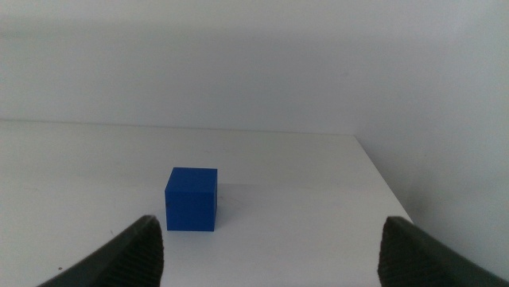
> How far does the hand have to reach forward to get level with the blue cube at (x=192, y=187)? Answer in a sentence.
The approach depth from the fingertips to the blue cube at (x=192, y=187) is about 237 mm.
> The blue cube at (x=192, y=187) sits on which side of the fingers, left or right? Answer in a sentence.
Compared with the jaws, the blue cube at (x=192, y=187) is off to the left.
